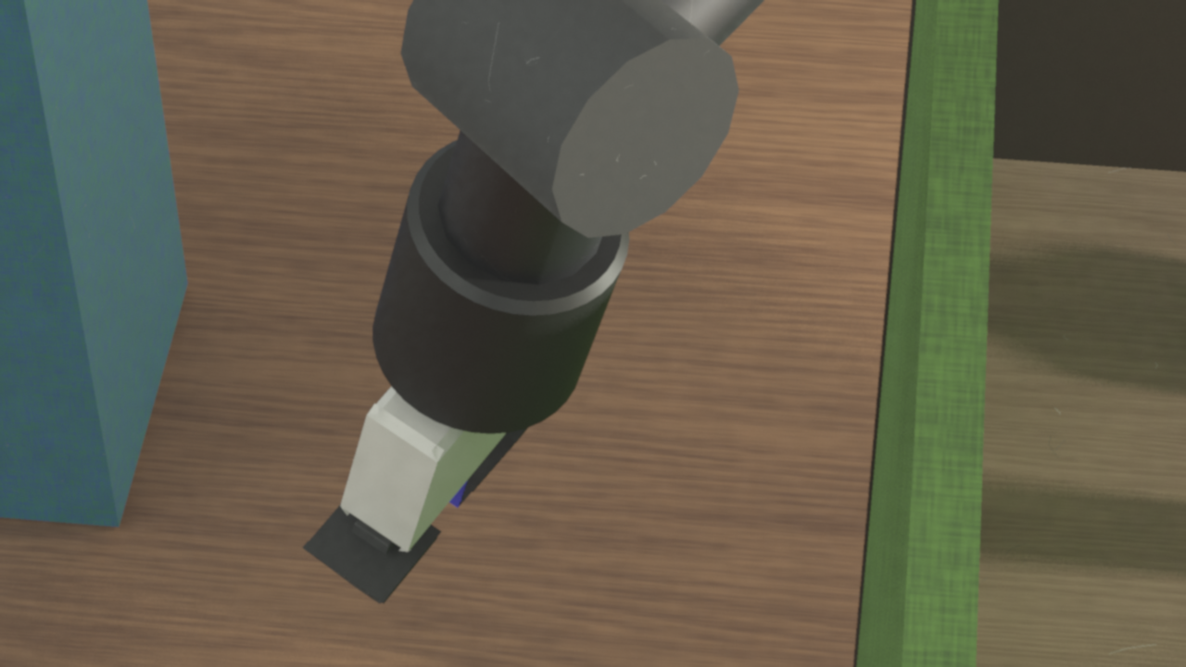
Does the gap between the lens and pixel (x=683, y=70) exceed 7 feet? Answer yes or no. no
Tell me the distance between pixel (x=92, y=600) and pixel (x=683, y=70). 5.2 feet
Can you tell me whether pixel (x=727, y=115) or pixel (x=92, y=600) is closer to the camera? pixel (x=727, y=115)
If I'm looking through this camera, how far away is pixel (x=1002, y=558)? 4.6 feet
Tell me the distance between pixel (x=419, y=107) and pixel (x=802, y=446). 1.7 feet
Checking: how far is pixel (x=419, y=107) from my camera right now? 9.0 feet
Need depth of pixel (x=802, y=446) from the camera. 8.1 feet
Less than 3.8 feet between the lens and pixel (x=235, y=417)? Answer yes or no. no
